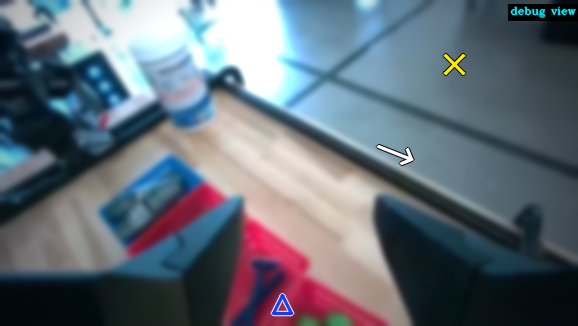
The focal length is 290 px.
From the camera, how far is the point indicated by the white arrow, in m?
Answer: 1.62 metres
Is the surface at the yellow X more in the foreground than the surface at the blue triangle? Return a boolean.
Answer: false
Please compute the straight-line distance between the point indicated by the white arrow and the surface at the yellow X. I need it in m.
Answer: 1.01 metres
